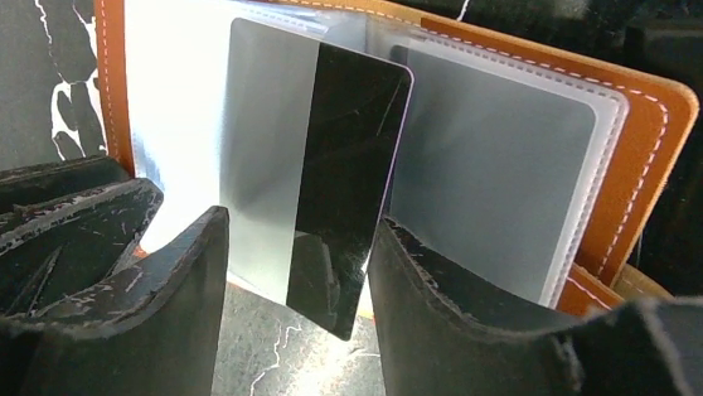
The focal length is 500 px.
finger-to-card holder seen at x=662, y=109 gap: 9.5 cm
